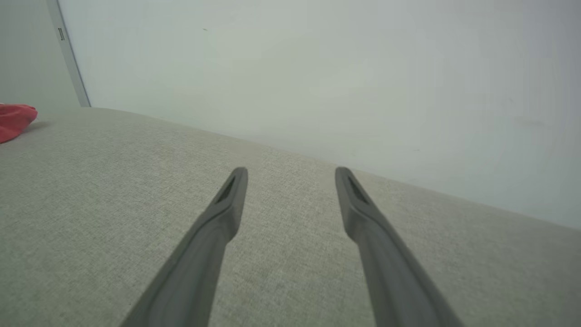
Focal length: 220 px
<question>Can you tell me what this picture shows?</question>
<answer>Two grey gripper fingers reach out over a speckled, greyish-beige surface with a pale wall behind it and part of something red at the left.</answer>
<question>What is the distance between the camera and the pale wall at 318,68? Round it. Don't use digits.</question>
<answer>forty-four centimetres</answer>
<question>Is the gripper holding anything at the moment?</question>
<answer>No, nothing</answer>
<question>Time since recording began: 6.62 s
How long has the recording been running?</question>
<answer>6.62 s</answer>
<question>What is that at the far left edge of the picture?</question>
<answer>It's a bright red, soft-looking item, only partly in view.</answer>
